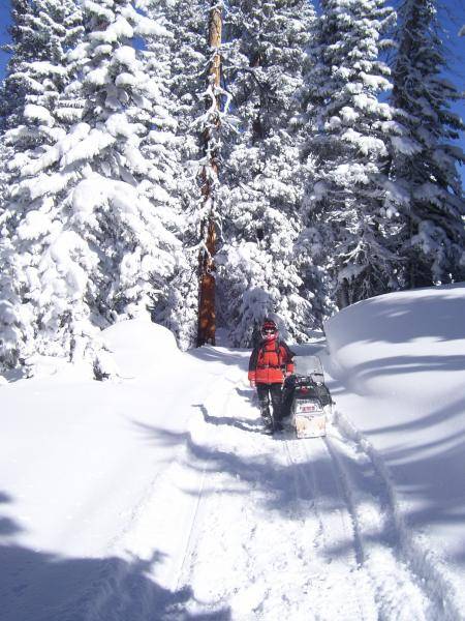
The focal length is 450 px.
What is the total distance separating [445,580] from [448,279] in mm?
14442

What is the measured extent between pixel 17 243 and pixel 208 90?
9.82 metres

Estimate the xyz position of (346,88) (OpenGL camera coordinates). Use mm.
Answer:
(3788, 7354, -14891)

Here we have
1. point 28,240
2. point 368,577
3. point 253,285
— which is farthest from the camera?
point 253,285

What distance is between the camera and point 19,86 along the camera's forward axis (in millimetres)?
21000

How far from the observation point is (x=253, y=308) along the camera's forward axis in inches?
770

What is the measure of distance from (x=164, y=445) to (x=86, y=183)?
7245 millimetres

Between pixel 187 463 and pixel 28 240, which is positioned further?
pixel 28 240

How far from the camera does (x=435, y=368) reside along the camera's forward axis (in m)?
7.54

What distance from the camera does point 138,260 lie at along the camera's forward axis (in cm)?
1822

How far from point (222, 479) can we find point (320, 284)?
68.2ft

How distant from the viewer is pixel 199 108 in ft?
74.1

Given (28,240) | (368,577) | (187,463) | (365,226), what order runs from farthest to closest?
(365,226) > (28,240) > (187,463) > (368,577)

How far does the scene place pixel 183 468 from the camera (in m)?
6.15

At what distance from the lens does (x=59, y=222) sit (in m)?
11.7

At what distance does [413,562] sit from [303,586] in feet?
3.10

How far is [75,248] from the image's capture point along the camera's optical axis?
11.2m

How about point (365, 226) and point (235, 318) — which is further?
point (235, 318)

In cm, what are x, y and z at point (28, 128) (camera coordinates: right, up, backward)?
(-721, 641, -1586)

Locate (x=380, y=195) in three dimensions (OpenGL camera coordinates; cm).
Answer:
(493, 383, -1491)

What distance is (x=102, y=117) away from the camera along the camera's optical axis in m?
12.0

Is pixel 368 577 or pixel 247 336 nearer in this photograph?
pixel 368 577

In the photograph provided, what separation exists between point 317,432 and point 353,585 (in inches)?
149
